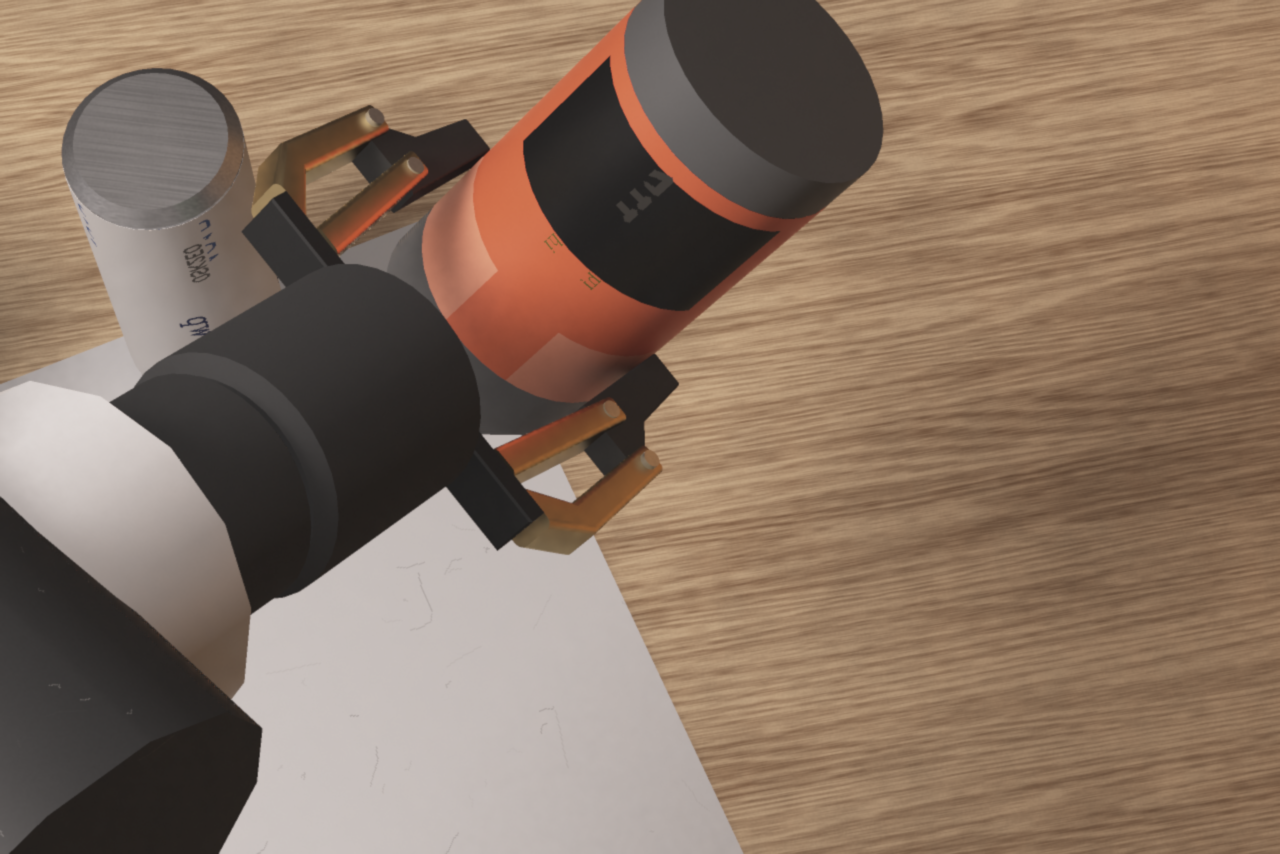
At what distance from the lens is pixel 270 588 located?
1.957ft

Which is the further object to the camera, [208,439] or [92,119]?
[92,119]

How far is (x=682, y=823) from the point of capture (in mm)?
906

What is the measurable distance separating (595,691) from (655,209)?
29.2cm

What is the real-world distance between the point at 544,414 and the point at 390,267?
5.4cm

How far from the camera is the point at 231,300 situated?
898 millimetres

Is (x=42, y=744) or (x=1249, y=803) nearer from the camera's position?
(x=42, y=744)

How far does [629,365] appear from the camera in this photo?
0.712m

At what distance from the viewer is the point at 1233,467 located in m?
0.955

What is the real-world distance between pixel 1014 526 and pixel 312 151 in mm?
350

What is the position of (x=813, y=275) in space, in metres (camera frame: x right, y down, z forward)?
(0.058, -0.051, 0.981)

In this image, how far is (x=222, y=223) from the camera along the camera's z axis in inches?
33.70

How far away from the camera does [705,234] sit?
2.184 ft

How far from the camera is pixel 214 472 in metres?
0.579

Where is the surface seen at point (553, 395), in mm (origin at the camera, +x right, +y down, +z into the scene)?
(-21, -8, 714)

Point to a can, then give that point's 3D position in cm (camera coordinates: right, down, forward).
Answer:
(166, 207), at (-13.6, -6.3, 83.8)

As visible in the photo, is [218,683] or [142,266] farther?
[142,266]

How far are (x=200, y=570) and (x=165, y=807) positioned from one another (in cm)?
5.4
